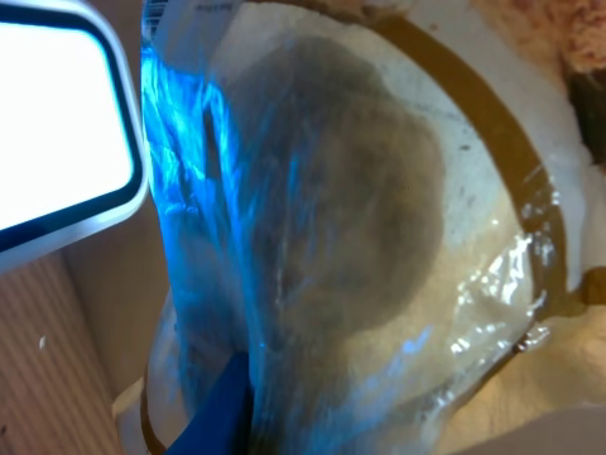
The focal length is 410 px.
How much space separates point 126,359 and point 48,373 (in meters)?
0.07

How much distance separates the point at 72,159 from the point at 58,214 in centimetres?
2.1

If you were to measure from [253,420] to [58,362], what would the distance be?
8.76 inches

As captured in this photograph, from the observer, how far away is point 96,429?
26.5 centimetres

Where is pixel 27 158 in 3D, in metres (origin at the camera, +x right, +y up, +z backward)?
(-0.091, 0.023, -0.138)

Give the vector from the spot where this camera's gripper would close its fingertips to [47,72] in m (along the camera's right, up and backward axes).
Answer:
(-0.091, 0.088, -0.048)

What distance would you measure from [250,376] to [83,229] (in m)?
0.12

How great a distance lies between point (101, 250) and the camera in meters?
0.27

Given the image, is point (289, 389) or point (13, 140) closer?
point (289, 389)

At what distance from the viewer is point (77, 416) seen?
0.815 feet

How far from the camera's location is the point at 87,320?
268mm

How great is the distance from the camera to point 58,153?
14.7 cm

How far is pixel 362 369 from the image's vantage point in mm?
65

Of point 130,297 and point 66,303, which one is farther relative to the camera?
point 130,297

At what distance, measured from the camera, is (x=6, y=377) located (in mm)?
206

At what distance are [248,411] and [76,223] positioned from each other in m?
0.12

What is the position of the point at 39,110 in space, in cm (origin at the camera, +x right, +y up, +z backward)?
(-8.9, 4.0, -14.0)

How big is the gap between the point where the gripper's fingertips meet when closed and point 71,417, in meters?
0.22

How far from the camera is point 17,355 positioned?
21.3 cm

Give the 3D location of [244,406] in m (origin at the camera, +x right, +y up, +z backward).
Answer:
(-0.009, -0.029, -0.066)

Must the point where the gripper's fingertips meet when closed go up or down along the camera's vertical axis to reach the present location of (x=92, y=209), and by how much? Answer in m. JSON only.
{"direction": "up", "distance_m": 0.042}

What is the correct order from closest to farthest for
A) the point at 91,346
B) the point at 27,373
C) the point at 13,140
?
the point at 13,140 < the point at 27,373 < the point at 91,346

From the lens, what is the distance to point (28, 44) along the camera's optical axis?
0.14 metres

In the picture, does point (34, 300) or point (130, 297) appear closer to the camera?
point (34, 300)

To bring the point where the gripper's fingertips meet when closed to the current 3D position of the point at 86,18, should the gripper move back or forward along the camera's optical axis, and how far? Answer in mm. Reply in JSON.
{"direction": "forward", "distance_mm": 60}

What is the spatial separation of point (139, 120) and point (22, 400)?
156mm

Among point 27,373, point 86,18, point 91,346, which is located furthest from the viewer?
point 91,346
